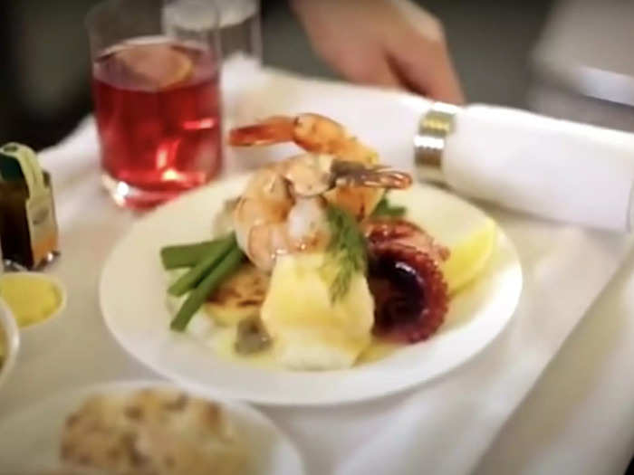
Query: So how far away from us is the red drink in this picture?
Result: Approximately 42.0 in.
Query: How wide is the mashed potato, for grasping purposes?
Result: Approximately 2.2 in.
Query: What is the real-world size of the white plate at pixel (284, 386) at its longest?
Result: Approximately 8.1 in.
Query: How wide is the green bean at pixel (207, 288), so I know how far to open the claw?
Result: Approximately 0.3 in.
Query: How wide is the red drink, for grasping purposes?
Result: Approximately 2.8 in.
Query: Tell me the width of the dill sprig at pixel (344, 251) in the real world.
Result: Approximately 0.8 in.
